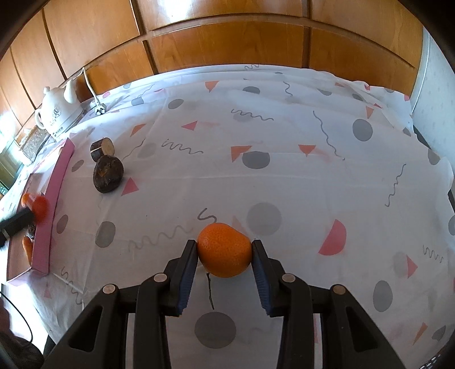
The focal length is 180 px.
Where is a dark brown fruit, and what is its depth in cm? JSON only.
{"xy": [108, 173], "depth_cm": 17.9}
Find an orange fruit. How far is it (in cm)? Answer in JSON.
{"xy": [225, 251], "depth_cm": 10.6}
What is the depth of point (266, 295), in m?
0.07
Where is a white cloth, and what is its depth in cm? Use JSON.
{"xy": [218, 142], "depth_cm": 21.4}
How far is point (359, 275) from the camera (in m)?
0.11
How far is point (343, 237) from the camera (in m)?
0.13
